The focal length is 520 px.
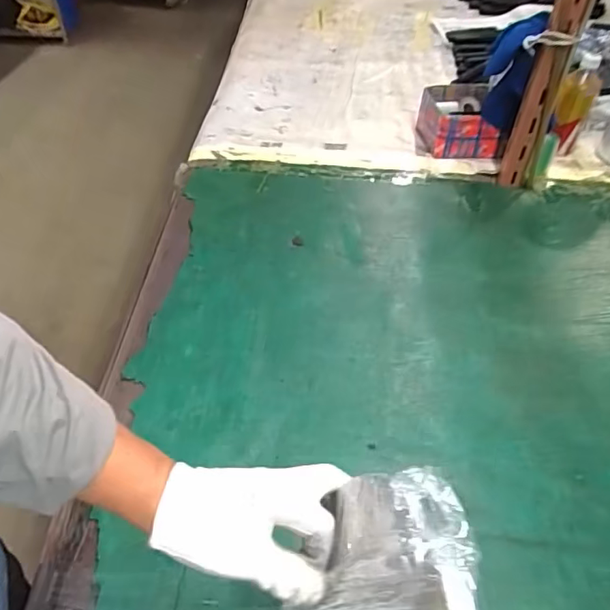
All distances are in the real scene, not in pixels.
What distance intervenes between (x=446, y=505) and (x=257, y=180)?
740 mm

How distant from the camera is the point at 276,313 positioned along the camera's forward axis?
0.72m

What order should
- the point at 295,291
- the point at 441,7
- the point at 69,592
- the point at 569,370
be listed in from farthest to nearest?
the point at 441,7
the point at 295,291
the point at 569,370
the point at 69,592

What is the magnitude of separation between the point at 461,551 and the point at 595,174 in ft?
2.76

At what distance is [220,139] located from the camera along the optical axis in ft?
3.32

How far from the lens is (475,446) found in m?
0.59

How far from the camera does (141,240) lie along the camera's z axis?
2005mm

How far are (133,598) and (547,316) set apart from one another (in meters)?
0.60

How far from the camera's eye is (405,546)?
9.54 inches

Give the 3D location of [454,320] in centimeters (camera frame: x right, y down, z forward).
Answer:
(20.1, 2.1, 71.1)

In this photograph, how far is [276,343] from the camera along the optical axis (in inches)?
27.35

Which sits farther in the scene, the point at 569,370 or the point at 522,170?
the point at 522,170

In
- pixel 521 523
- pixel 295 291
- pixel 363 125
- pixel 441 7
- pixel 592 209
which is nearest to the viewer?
pixel 521 523

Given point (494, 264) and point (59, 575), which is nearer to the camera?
point (59, 575)

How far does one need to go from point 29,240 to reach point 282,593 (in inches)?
74.77

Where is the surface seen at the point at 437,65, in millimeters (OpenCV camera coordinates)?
(291, -524, 1151)

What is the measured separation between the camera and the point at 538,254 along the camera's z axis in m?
0.79

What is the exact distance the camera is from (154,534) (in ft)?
1.15

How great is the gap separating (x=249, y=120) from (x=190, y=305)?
19.25 inches

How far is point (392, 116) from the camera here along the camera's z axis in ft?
3.45

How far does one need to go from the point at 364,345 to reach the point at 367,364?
29 millimetres

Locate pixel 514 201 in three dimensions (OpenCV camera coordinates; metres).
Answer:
(0.343, -0.169, 0.862)
